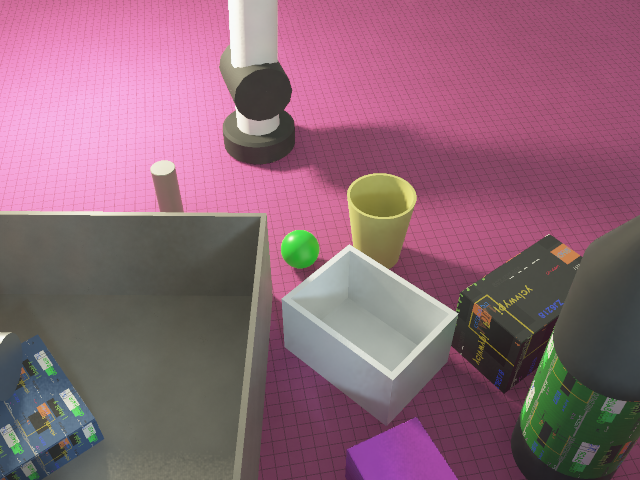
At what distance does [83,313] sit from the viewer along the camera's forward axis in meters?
0.708

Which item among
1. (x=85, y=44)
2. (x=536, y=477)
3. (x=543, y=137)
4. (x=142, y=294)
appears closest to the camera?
(x=536, y=477)

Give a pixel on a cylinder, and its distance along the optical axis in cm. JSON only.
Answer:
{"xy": [166, 186], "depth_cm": 76.5}

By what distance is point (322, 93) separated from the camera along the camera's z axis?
1006 millimetres

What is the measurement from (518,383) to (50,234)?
0.478m

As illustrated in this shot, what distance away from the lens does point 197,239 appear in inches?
26.16

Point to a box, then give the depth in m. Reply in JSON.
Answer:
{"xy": [515, 312], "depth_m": 0.608}

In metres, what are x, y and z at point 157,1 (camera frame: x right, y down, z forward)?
(-0.293, -0.430, 1.217)

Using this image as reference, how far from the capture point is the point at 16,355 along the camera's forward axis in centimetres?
60.1

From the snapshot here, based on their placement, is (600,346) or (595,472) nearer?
(600,346)

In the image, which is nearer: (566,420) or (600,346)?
(600,346)

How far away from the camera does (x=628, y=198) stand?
0.840 m

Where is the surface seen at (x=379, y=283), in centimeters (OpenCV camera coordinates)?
(5.9, 4.3, 66.7)

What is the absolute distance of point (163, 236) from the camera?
0.662m

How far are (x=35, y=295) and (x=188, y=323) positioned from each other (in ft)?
0.570

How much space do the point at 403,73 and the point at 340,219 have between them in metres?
0.345

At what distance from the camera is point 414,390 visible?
630 mm

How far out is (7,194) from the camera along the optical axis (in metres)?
0.846

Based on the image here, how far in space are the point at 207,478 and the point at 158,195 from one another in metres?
0.336
